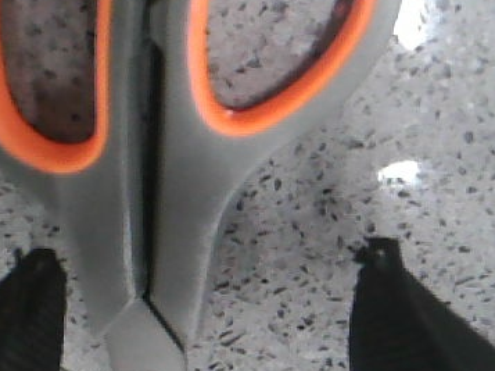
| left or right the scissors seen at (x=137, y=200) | Left |
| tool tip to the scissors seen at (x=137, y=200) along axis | 20 millimeters |
